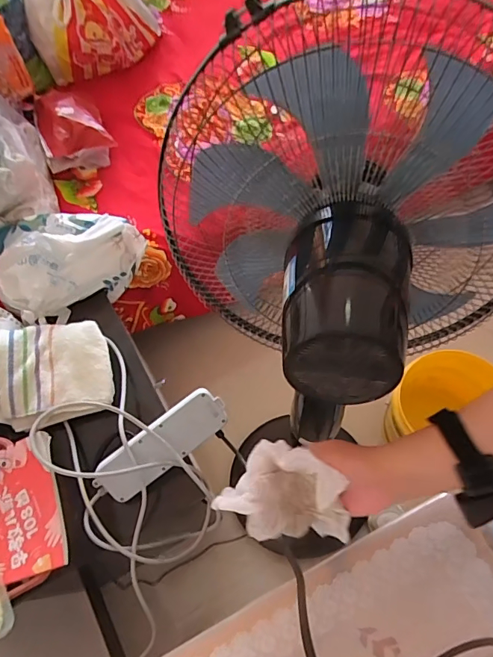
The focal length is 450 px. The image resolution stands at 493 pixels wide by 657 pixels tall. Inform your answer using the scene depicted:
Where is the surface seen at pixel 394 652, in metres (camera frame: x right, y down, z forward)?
(0.173, 0.381, 0.483)

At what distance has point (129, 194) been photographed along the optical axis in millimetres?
1135

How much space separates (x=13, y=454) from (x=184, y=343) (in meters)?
0.649

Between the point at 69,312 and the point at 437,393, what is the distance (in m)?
0.893

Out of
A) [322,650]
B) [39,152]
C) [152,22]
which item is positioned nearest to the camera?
[322,650]

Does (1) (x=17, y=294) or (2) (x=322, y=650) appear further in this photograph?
(1) (x=17, y=294)

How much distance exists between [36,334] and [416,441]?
0.679 meters

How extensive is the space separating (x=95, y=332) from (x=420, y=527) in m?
0.625

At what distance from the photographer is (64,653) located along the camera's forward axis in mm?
859

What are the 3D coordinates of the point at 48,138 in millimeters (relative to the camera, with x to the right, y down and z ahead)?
(-444, -419, 1087)

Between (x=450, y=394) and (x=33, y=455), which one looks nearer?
(x=33, y=455)

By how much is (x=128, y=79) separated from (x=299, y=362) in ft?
3.974

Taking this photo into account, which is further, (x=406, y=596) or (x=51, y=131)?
(x=51, y=131)

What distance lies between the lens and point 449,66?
32.1 cm

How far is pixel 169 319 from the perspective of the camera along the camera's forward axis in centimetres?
121.4

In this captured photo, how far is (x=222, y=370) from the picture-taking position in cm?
131.8

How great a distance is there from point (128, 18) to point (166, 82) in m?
0.152

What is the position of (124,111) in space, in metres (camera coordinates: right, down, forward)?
(-0.308, -0.539, 1.227)

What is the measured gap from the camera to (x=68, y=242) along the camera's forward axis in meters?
0.874

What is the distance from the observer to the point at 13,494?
0.642 meters

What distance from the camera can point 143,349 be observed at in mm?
1237

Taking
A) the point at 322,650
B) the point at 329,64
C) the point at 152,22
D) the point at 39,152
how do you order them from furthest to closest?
the point at 152,22, the point at 39,152, the point at 322,650, the point at 329,64

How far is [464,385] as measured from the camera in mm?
1123
